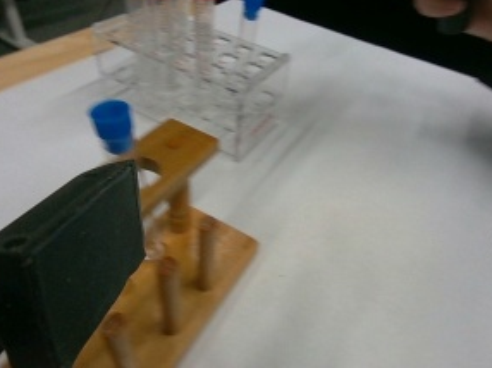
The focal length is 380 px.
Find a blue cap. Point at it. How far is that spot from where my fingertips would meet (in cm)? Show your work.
Where the fingertips would meet: at (317, 186), depth ≈ 11.4 cm
Blue cap: at (109, 114), depth ≈ 15.3 cm
Ahead = object depth - fingertip depth = 15.3 - 11.4 = 3.9 cm
Right of the fingertips ≈ -8.2 cm
Down from the fingertips ≈ -2.7 cm
Total distance = sqrt(ahead^2 + right^2 + down^2) = sqrt(3.9^2 + (-8.2)^2 + (-2.7)^2) = 9.5 cm
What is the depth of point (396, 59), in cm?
53.2
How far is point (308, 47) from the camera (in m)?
0.52
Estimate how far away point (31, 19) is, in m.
1.79
